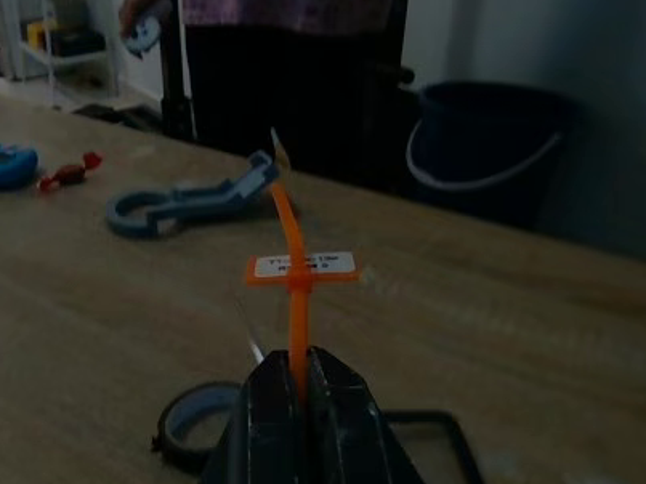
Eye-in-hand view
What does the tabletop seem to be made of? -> Wood or wood-look laminate
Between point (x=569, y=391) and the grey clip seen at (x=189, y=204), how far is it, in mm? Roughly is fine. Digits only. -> 304
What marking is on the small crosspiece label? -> It has small dark printed characters on a white background.
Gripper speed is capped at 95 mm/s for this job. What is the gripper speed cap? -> 95 mm/s
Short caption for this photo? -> Gripper holding an orange tag over a table
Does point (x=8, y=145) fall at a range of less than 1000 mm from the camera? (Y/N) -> Y
